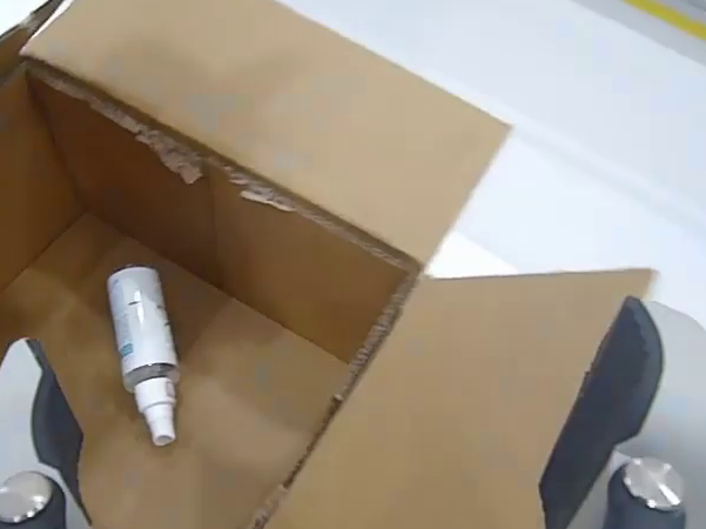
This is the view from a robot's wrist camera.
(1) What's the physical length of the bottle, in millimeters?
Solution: 131
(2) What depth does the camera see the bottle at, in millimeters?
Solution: 389
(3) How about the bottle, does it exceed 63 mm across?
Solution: No.
